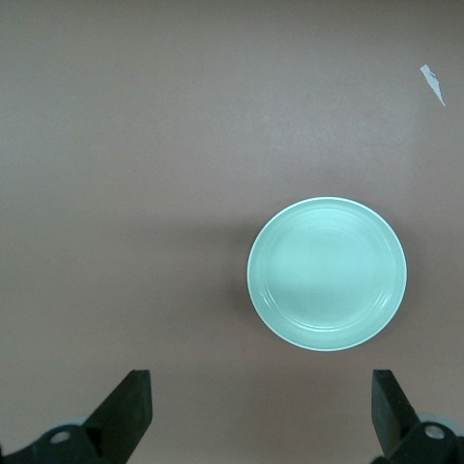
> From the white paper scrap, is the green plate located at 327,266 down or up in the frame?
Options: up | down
down
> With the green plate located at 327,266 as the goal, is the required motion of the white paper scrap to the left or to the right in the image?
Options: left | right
left
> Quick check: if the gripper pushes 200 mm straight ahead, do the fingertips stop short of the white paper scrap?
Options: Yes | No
Yes
